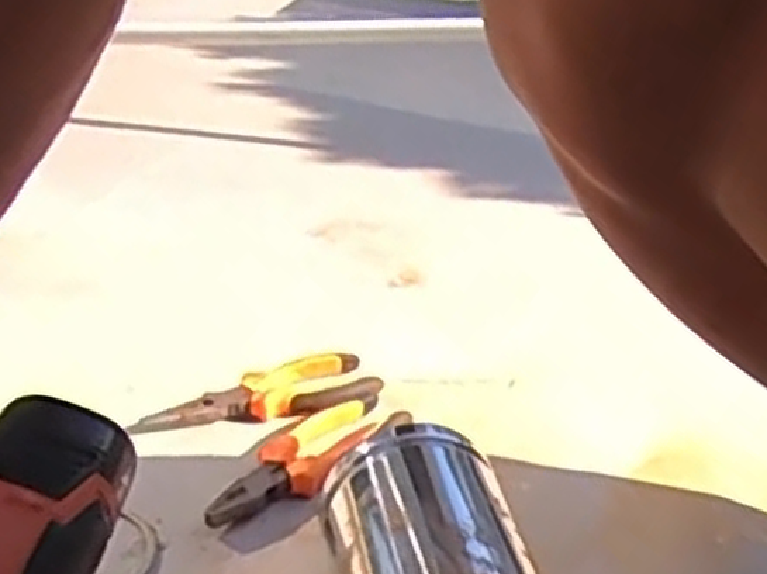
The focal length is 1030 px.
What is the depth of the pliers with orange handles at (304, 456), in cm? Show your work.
Edge pixels: (204, 522), (382, 422)
Actual span ≈ 12.9 cm
Span in pixels = √((382 - 204)² + (522 - 422)²) = 204 px
Distance from the camera = focal length × actual span / span in pixels = 1030 × 12.9 / 204 = 65.1 cm
